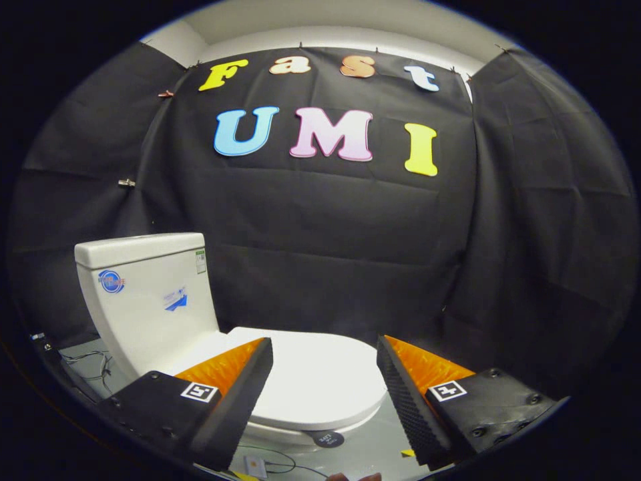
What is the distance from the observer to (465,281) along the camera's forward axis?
2.893 ft

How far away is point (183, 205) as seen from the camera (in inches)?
36.50

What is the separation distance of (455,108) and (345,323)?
1530mm

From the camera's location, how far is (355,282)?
0.98 meters

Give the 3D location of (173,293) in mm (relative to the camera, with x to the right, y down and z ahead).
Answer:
(-338, 137, 393)

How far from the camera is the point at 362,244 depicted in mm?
942

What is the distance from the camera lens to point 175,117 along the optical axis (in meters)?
0.85

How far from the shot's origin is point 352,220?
917mm

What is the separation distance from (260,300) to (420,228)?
2.831 feet

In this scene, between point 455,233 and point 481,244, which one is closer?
point 481,244

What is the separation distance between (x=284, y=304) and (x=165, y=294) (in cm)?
70.1

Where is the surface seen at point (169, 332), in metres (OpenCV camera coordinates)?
(-0.341, 0.231, 0.344)

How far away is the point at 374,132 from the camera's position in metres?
0.87

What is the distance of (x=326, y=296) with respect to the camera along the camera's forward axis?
996 millimetres

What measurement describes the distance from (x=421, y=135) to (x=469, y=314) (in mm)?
1050

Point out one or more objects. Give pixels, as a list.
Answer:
- closed toilet lid [322, 374]

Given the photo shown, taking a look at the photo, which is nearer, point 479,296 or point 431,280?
point 479,296
